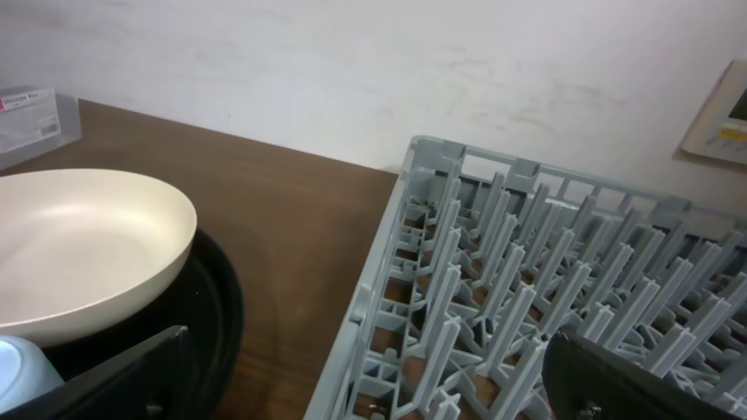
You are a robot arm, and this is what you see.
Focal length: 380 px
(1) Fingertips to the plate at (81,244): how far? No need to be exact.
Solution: Approx. 37 cm
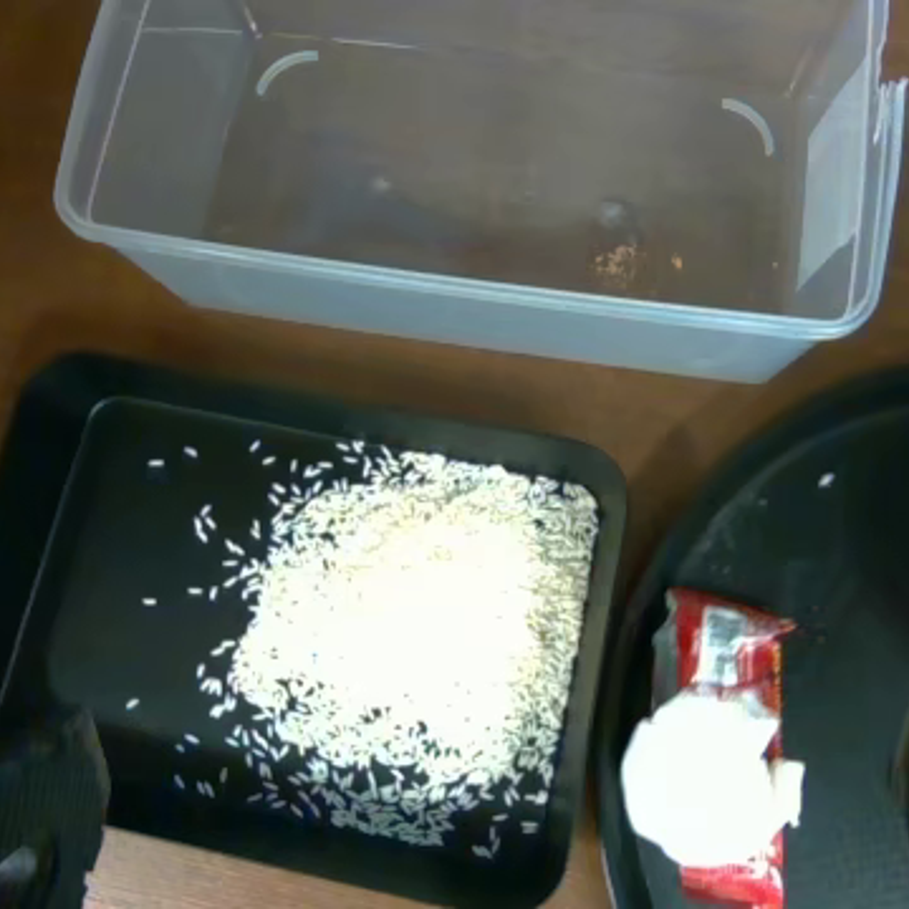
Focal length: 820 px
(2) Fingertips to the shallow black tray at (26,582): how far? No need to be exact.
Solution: Approx. 35 cm
